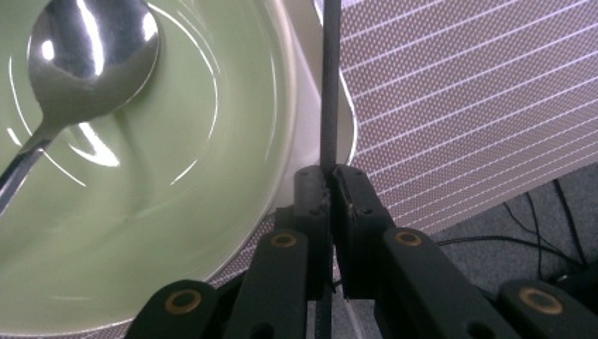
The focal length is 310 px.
Operator: How far off is the striped placemat at x=467, y=99 from whoever took this picture, in mm?
Robot: 149 millimeters
Operator: How far off is the green bowl at x=143, y=175 from whoever took this picture, in mm?
Robot: 127 millimeters
Operator: How far off is the single black chopstick at x=327, y=85 from whoever took this picture, in mm?
Robot: 105 millimeters
Operator: How far off is the spoon at x=76, y=64 from whoever took this picture, in mm?
Robot: 99 millimeters
